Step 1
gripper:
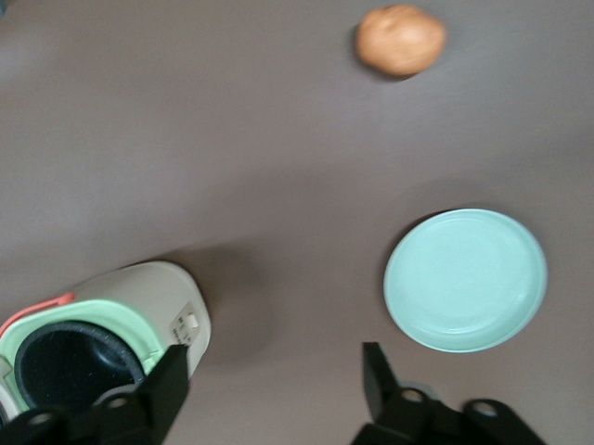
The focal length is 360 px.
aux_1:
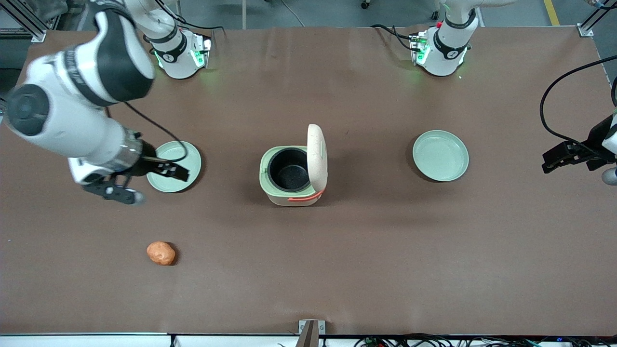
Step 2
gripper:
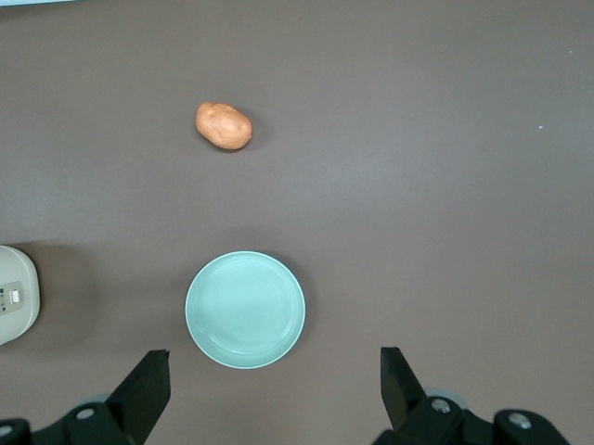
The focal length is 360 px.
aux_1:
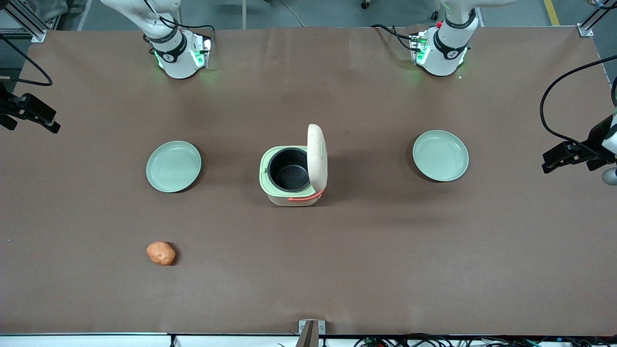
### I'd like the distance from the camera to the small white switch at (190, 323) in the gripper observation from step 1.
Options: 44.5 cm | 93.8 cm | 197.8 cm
44.5 cm

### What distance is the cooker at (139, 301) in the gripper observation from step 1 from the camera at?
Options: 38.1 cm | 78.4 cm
38.1 cm

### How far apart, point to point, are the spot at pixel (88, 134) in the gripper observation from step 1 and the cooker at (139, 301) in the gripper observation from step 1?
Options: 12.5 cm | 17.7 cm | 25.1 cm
25.1 cm

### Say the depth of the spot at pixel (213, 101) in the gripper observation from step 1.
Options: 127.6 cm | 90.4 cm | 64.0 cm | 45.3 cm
45.3 cm

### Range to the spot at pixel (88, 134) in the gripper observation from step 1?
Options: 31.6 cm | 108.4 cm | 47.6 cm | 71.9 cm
47.6 cm

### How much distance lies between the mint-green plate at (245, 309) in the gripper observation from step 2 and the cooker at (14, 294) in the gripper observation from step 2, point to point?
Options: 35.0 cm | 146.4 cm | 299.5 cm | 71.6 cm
35.0 cm

